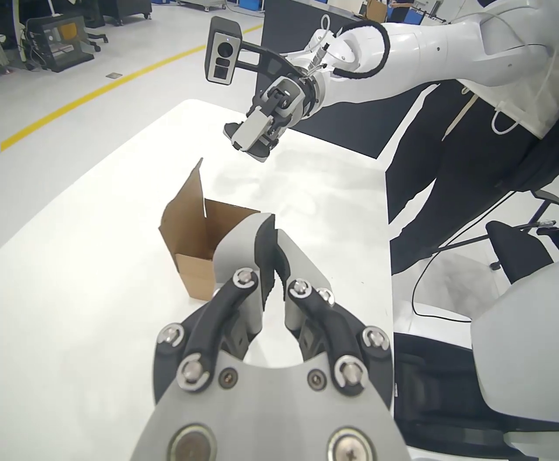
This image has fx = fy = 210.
For this image, is the surface at (x=384, y=376) less than 6 in away from the camera? Answer in JSON. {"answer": true}
Looking at this photo, is the surface at (x=422, y=325) farther from the camera than the surface at (x=208, y=141)? Answer in JSON. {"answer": true}
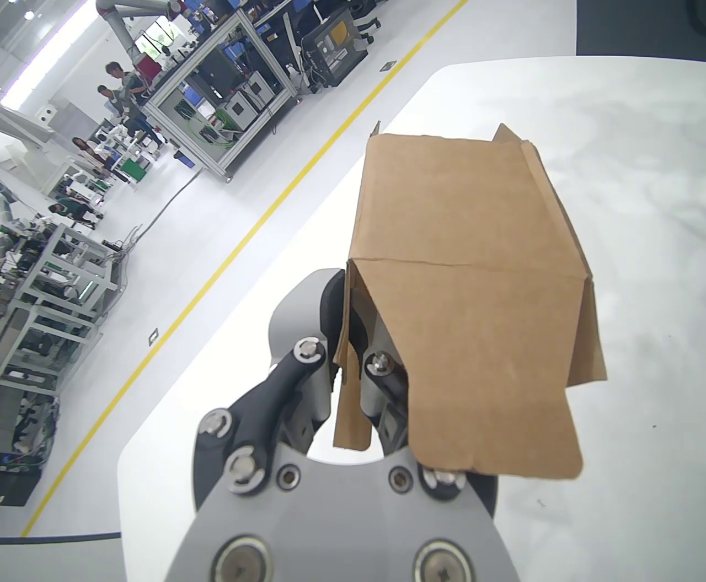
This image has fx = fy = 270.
For this image, is the surface at (x=171, y=451) less than 10 in away from the camera? Answer in JSON. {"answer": false}
Looking at this photo, is the surface at (x=65, y=359) farther from the camera than the surface at (x=167, y=97)? Answer in JSON. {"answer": true}
